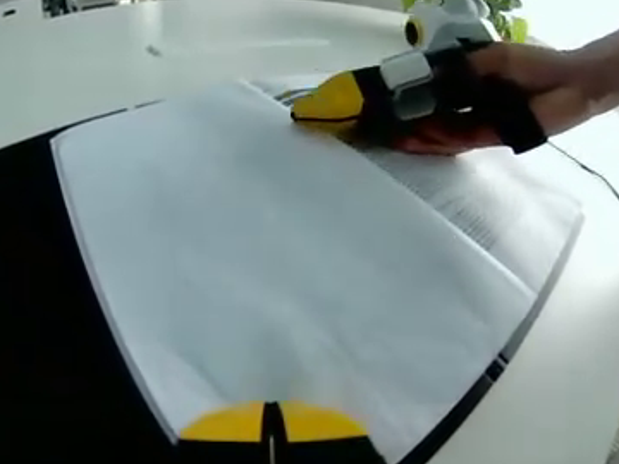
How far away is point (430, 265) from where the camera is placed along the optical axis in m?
0.184

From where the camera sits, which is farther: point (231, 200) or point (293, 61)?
point (293, 61)

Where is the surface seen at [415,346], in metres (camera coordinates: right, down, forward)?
(0.047, 0.049, 0.149)

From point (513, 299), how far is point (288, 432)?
0.151m

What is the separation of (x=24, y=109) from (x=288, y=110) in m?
0.260

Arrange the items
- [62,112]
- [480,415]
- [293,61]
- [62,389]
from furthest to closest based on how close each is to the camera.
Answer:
[293,61], [62,112], [480,415], [62,389]

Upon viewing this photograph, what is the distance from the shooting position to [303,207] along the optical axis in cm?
20.3

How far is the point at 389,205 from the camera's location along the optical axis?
21.3cm

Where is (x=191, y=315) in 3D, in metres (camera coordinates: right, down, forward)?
(-0.049, 0.035, 0.143)

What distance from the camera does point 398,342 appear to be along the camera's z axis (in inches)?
5.85

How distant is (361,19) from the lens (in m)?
0.879

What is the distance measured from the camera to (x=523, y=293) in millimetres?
181

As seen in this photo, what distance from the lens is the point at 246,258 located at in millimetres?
170

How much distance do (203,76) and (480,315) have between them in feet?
1.114

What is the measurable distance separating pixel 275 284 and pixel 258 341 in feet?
0.100

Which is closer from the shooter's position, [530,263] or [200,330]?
[200,330]

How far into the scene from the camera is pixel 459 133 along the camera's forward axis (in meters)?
0.257

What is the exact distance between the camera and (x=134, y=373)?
119 mm

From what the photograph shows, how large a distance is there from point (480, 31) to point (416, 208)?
0.543 feet

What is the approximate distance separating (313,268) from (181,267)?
0.204ft

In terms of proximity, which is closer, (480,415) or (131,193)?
(480,415)

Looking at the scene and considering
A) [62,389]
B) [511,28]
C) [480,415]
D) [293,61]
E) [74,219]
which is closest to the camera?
[62,389]

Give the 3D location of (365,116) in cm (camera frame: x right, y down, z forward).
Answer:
(4.1, -8.3, 24.9)
